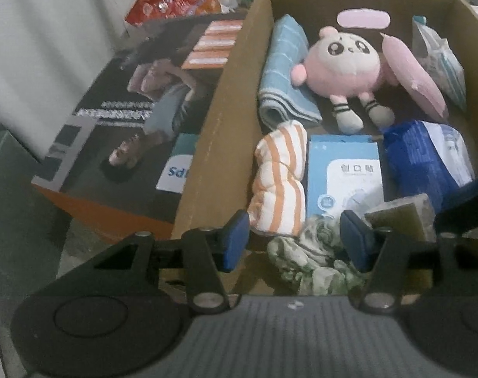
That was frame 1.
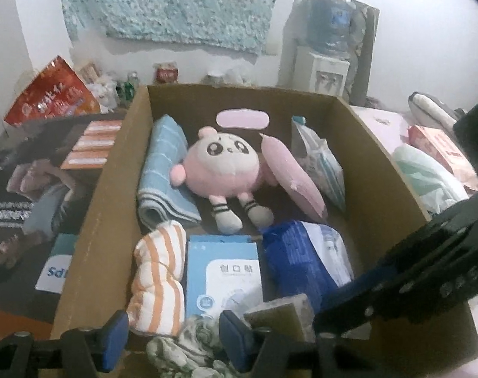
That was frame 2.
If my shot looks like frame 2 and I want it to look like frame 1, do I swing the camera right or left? left
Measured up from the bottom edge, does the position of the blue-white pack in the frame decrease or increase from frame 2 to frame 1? increase
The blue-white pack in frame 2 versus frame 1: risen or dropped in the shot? dropped
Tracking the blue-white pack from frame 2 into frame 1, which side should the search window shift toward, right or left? right
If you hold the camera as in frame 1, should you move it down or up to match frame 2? up
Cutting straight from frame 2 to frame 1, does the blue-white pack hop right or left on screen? right
